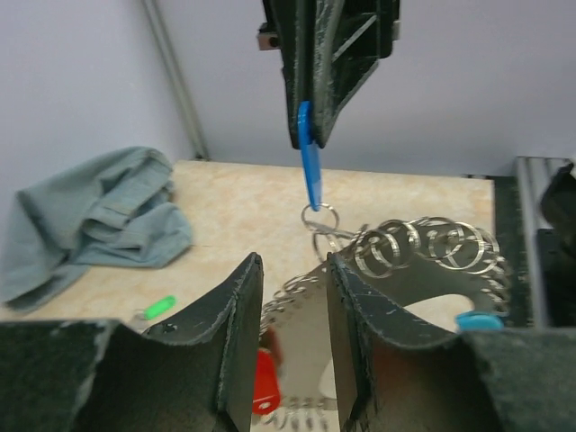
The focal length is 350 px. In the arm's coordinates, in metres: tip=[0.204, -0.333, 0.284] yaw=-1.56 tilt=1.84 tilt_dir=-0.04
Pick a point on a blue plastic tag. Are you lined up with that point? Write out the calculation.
Blue plastic tag: at (310, 166)
Spot straight below the gripper: below the image
Offset right in the image: about 0.014 m
Offset up in the image: about 0.016 m
Image right, in the arm's axes = (cos(yaw), sin(yaw)) = (cos(-1.56), sin(-1.56)) = (0.011, -1.000)
Image up, in the arm's axes = (-sin(yaw), cos(yaw)) = (1.000, 0.011)
Move = offset right * image right + offset up * image up = 0.014 * (0.011, -1.000) + 0.016 * (1.000, 0.011) = (0.016, -0.014) m
Target = tip + move = (0.204, -0.333) + (0.016, -0.014) = (0.220, -0.347) m
Distance to move = sqrt(0.016^2 + (-0.014)^2) = 0.021 m
Lined up (within 0.02 m)? 0.021 >= 0.02, so no
